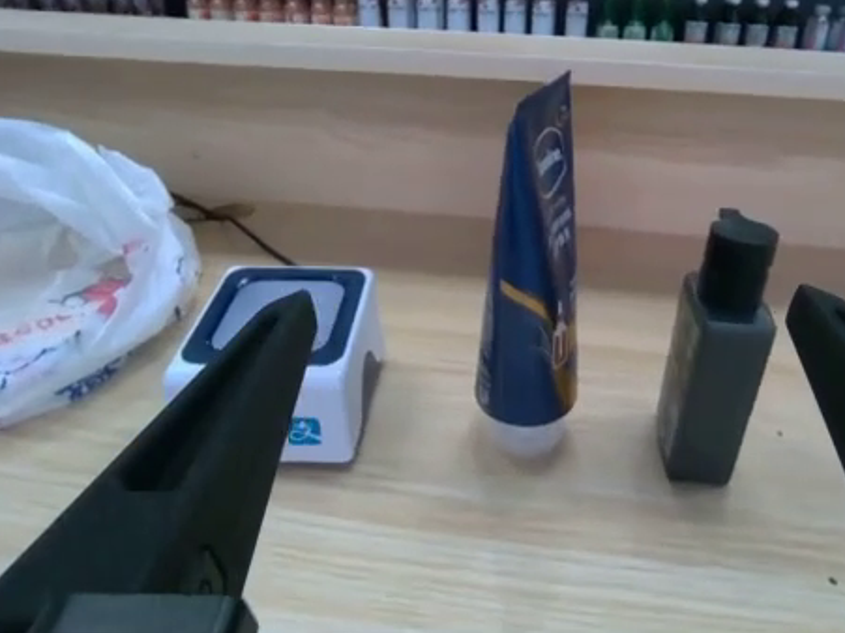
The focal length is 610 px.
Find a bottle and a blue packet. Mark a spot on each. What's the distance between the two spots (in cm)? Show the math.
Bottle: at (724, 330), depth ≈ 28.2 cm
Blue packet: at (527, 339), depth ≈ 29.4 cm
Offset in the image plane ≈ 9.1 cm
Depth offset = 29.4 - 28.2 = 1.2 cm
Total distance = sqrt(offset in the image plane^2 + depth offset^2) = sqrt(9.1^2 + 1.2^2) = 9.2 cm
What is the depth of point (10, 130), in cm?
47.4
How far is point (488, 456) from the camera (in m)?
0.351
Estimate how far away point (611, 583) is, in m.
0.284
